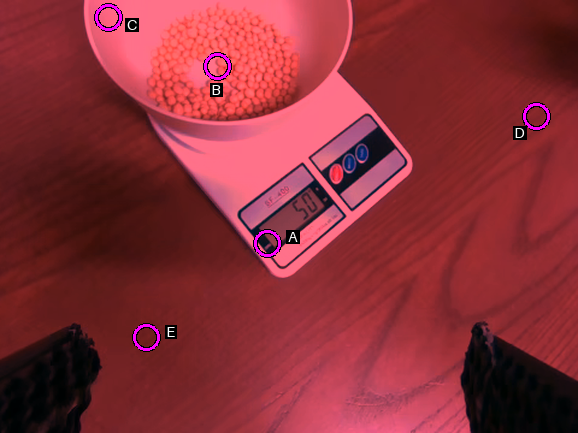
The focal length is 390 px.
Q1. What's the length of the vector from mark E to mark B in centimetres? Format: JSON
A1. {"result_cm": 20.8}

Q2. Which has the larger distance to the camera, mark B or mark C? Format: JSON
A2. {"result": "mark B"}

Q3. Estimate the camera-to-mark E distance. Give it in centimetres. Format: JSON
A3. {"result_cm": 27.8}

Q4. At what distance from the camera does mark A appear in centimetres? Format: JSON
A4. {"result_cm": 29.2}

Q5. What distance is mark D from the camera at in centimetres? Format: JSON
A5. {"result_cm": 37.1}

